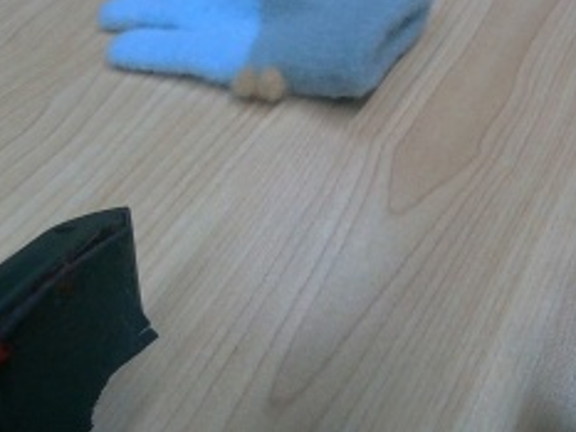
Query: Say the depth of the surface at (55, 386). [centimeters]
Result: Around 7.3 centimetres.
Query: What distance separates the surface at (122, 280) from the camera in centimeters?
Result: I'd say 8.8 centimetres.
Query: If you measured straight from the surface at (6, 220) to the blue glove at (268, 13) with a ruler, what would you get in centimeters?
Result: Looks like 10.7 centimetres.
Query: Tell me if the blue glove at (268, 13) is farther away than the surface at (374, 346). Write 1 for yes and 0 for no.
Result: 1
